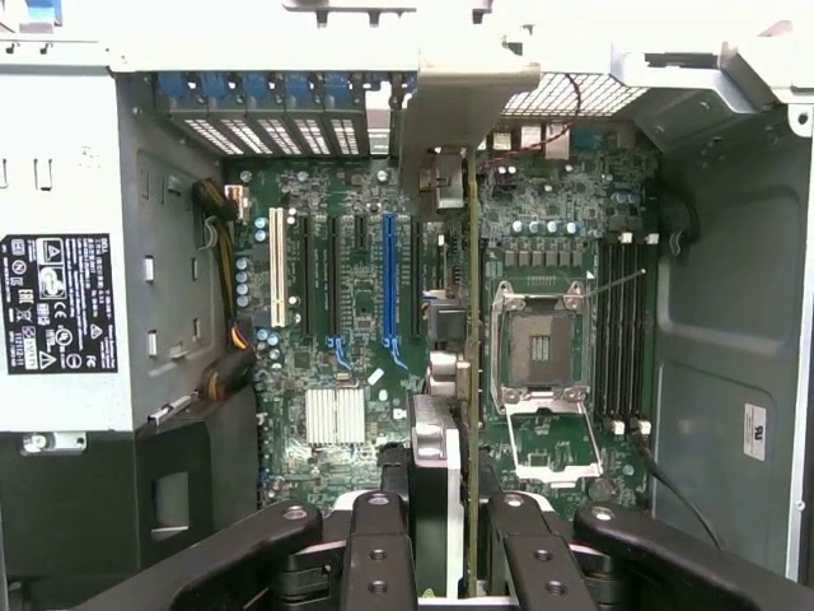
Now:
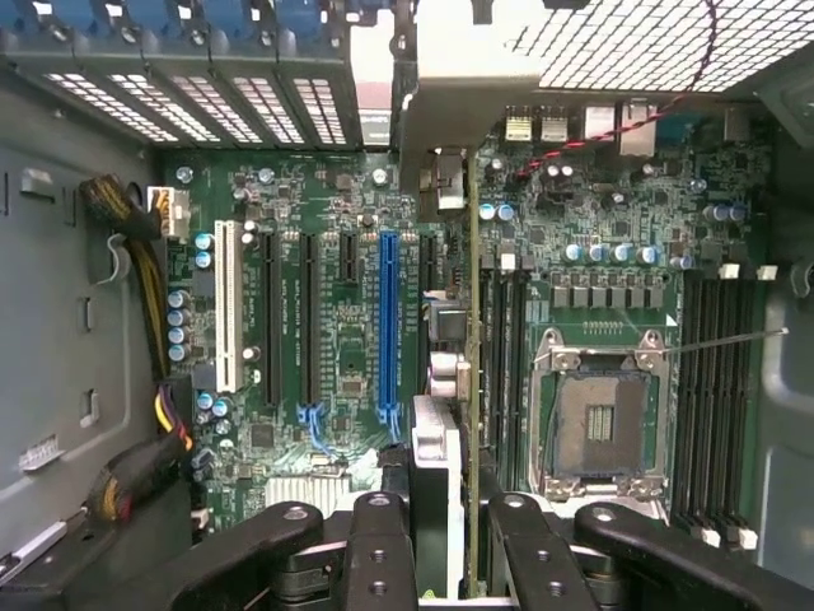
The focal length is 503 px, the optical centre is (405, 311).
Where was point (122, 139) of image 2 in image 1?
[209, 153]
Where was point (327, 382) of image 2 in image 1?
[347, 321]
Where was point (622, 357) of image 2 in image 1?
[555, 300]
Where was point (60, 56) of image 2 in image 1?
[199, 111]
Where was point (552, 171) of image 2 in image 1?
[501, 170]
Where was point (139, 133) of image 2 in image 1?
[220, 149]
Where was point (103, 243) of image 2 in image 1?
[202, 223]
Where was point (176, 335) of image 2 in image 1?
[241, 289]
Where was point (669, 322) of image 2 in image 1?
[589, 276]
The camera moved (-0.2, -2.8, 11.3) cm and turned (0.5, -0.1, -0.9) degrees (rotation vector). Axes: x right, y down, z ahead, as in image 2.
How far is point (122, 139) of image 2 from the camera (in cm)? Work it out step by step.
In image 1: (209, 153)
Lens distortion: small
Corrected for the turn = (209, 153) rotated by (-0.5, 0.1, 0.9) degrees = (213, 155)
Disparity in x = 213 - 122 = 91 px
Pixels from centre = 213 - 405 = -192 px
Depth = (focal length × move right - pixels from centre × move ahead) / disparity = (503 × (-0.2) - (-192) × 11.3) / 91 = (-100.6 - (-2169.6)) / 91 = 2069 / 91 = 22.7 cm
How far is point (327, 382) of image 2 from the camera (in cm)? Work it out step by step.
In image 1: (347, 321)
Lens distortion: small
Corrected for the turn = (347, 321) rotated by (-0.5, 0.1, 0.9) degrees = (348, 324)
Disparity in y = 324 - 382 = -58 px
Pixels from centre = 324 - 311 = 13 px
Depth = (focal length × move down - pixels from centre × move ahead) / disparity = (503 × (-2.8) - 13 × 11.3) / (-58) = (-1408.4 - 146.9) / (-58) = -1555.3 / (-58) = 26.8 cm
